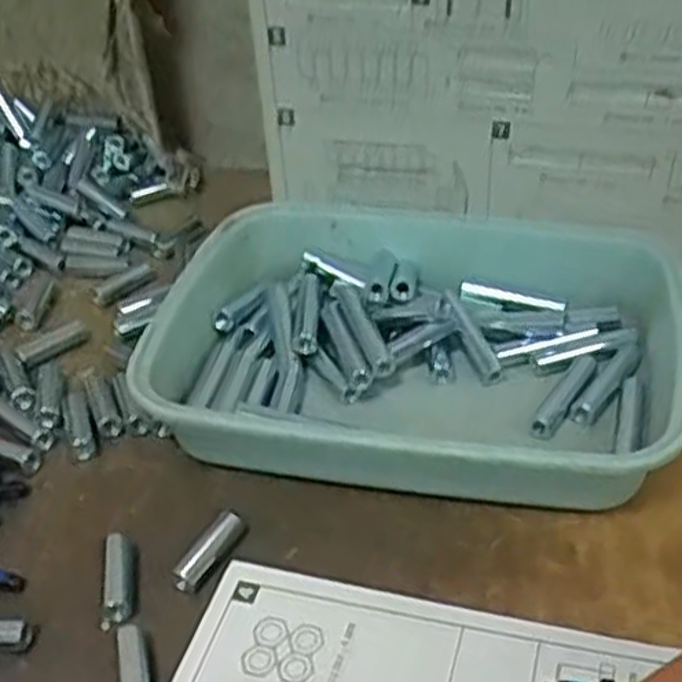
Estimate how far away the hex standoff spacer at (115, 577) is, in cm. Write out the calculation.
Edge pixels: (117, 532), (117, 623)
Actual size ~ 4.7 cm
Size in the image = 623 - 532 = 91 px
Focal length ~ 900 px
Depth = focal length * actual size / size in the image = 900 * 4.7 / 91 = 46.5 cm
